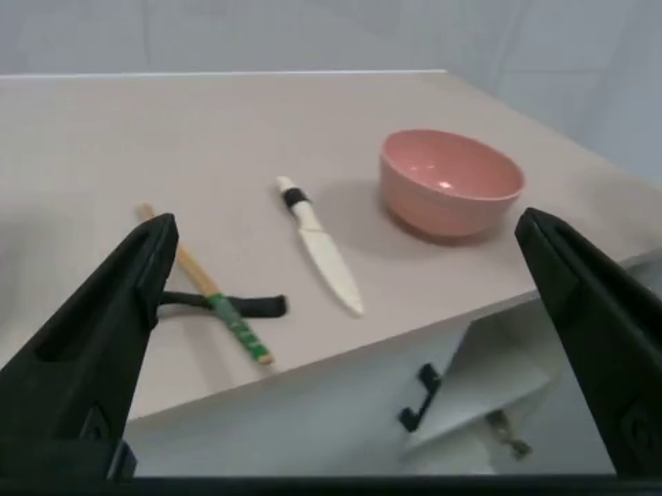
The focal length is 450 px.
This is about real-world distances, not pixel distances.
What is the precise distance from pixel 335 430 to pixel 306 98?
0.525 m

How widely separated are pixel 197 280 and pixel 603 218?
19.86 inches

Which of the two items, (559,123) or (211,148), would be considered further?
(559,123)

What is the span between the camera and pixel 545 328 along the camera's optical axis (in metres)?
0.820

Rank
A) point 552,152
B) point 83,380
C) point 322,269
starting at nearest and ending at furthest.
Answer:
point 83,380 < point 322,269 < point 552,152

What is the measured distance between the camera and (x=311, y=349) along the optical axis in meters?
0.331

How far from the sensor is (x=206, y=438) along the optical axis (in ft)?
1.120

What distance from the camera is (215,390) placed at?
0.955 ft

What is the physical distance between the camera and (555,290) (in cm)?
11.1

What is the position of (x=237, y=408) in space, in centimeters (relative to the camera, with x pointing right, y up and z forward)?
(-7.0, -12.0, 33.2)

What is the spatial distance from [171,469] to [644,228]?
0.600 m

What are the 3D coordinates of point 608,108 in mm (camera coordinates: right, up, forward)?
(755, 381, 1238)

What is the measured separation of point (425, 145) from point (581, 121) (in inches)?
40.15

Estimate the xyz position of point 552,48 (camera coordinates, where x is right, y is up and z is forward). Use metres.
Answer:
(0.557, 0.503, 1.146)

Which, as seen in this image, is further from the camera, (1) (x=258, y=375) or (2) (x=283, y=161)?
(2) (x=283, y=161)

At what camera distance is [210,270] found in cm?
38.0

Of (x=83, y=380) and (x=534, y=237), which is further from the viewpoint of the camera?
(x=534, y=237)

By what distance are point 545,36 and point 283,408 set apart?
44.47 inches

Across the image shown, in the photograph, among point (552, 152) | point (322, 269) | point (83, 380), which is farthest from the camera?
point (552, 152)

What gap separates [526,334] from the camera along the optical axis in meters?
0.864

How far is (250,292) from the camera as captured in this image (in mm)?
367

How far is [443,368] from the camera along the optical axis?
484mm

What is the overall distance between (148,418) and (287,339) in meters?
0.108
